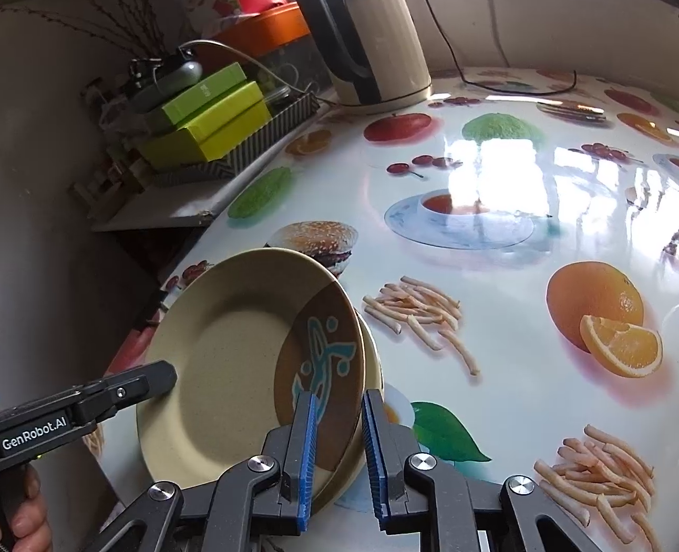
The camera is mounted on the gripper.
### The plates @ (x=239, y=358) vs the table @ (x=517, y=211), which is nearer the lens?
plates

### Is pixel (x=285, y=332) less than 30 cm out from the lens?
Yes.

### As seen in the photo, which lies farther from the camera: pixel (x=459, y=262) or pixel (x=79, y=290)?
pixel (x=79, y=290)

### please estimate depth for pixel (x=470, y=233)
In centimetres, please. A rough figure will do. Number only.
20

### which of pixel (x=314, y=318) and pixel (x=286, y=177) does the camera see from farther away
pixel (x=286, y=177)

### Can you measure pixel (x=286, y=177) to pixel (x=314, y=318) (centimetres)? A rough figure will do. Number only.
25

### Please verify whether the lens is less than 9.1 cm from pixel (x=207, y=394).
No.

